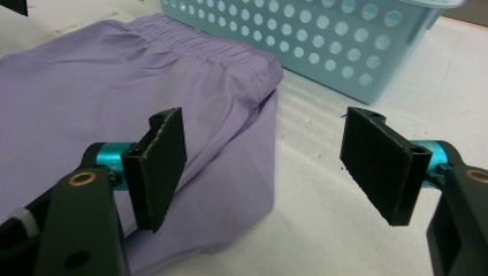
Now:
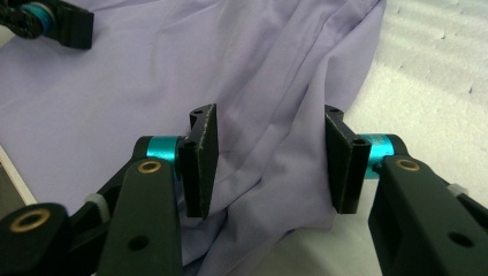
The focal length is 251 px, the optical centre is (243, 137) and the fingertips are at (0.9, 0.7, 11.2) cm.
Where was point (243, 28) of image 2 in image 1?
[174, 95]
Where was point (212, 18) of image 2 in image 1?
[154, 85]
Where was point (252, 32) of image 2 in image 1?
[181, 97]
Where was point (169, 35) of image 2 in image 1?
[119, 91]
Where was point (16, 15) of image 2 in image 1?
out of view
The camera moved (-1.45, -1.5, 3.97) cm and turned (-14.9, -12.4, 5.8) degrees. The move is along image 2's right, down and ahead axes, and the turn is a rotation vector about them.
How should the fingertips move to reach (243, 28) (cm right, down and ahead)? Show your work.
In image 1: (174, 95)
Lens distortion: small
Without the rotation = (174, 95) rotated by (14.9, 12.4, -5.8) degrees = (220, 31)
Shift in x = 220 - 243 = -23 px
Pixels from centre = 220 - 243 = -23 px
Depth = (focal length · move right - pixels from centre · move ahead) / shift = (251 · (-1.45) - (-23) · 3.97) / (-23) = (-363.95 - (-91.31)) / (-23) = -272.64 / (-23) = 11.9 cm
Right of the camera = (x - centre x) · depth / focal length = (243 - 243) · 11.9 / 251 = 0.0 cm
Down from the camera = (y - centre y) · depth / focal length = (28 - 137) · 11.9 / 251 = -5.2 cm
Offset = (right, down, depth) - fingertips = (0.0, -5.2, 11.9) - (0.9, 0.7, 11.2) = (-0.9, -5.9, 0.7) cm
Between the fingers? no
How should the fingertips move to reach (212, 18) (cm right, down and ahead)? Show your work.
In image 1: (154, 85)
Lens distortion: small
Without the rotation = (154, 85) rotated by (14.9, 12.4, -5.8) degrees = (199, 24)
Shift in x = 199 - 212 = -13 px
Pixels from centre = 199 - 243 = -44 px
Depth = (focal length · move right - pixels from centre · move ahead) / shift = (251 · (-1.45) - (-44) · 3.97) / (-13) = (-363.95 - (-174.68)) / (-13) = -189.27 / (-13) = 14.6 cm
Right of the camera = (x - centre x) · depth / focal length = (212 - 243) · 14.6 / 251 = -1.8 cm
Down from the camera = (y - centre y) · depth / focal length = (18 - 137) · 14.6 / 251 = -6.9 cm
Offset = (right, down, depth) - fingertips = (-1.8, -6.9, 14.6) - (0.9, 0.7, 11.2) = (-2.7, -7.6, 3.4) cm
Between the fingers? no
